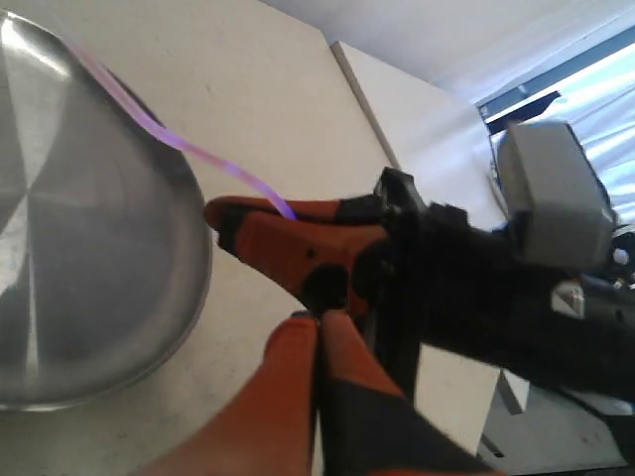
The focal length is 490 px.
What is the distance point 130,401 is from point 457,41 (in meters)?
1.395

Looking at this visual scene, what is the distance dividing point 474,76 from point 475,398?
1.384m

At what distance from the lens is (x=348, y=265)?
218 mm

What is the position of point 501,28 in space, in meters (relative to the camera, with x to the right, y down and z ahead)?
(0.558, -0.563, 1.482)

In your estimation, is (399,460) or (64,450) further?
(64,450)

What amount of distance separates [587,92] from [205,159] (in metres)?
3.363

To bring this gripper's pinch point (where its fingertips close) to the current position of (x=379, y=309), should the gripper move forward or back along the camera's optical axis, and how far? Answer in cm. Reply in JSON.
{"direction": "forward", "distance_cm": 9.7}

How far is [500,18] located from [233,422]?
155.8 centimetres

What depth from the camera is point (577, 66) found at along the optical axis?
4079 mm

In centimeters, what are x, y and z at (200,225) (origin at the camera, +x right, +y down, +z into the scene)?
(-9.1, 0.8, 38.4)

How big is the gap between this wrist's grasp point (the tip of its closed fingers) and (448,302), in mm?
113

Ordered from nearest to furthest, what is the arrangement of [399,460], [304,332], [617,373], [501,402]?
[399,460] → [304,332] → [617,373] → [501,402]

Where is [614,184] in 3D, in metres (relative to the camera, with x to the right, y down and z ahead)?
(1.870, -0.190, 3.089)

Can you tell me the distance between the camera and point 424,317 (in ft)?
0.697

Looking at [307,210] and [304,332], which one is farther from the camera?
[307,210]

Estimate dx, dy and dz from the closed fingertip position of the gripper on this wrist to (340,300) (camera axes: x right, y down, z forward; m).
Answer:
(0.010, 0.007, 0.104)

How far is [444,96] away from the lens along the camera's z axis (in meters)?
1.644

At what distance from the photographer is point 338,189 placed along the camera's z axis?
0.658 meters

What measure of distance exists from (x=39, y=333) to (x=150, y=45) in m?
0.297

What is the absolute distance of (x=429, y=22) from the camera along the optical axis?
1234 mm

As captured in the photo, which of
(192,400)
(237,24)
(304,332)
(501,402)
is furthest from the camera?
(501,402)

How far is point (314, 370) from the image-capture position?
92 millimetres

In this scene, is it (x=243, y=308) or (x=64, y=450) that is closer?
(x=64, y=450)

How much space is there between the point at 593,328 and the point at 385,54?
1.186m

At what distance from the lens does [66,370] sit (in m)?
0.266

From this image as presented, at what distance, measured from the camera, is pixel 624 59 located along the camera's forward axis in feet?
12.835

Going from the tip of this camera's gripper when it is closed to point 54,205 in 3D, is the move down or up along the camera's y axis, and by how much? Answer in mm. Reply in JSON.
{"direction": "up", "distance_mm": 38}
